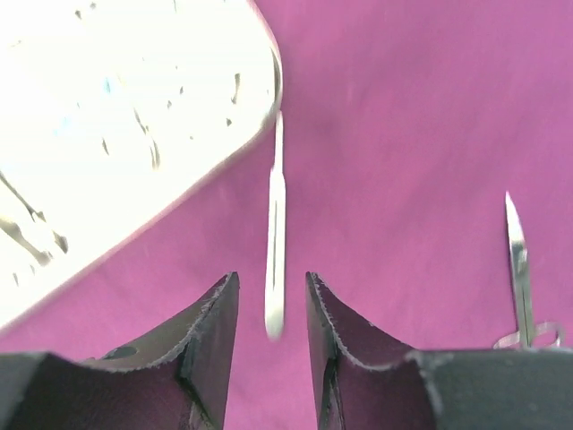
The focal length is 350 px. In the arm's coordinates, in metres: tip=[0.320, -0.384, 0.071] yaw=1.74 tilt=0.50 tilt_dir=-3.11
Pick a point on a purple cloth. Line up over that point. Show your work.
Purple cloth: pixel (426, 107)
Going straight down, the gripper lands at: (269, 228)
Error right in the image ≈ 0.083 m
Error up in the image ≈ 0.067 m
Image right, in the arm's axes = (cos(yaw), sin(yaw)) = (cos(1.74), sin(1.74)) = (-0.168, 0.986)
Image up, in the arm's axes = (-sin(yaw), cos(yaw)) = (-0.986, -0.168)
Move = error right × image right + error up × image up = 0.083 × (-0.168, 0.986) + 0.067 × (-0.986, -0.168) = (-0.080, 0.071) m
Goal = tip + move = (0.320, -0.384) + (-0.080, 0.071) = (0.240, -0.313) m
Length of the move = √((-0.080)² + 0.071²) = 0.107 m
Lined up before the move (within 0.02 m)? 0.107 ≥ 0.02, so no
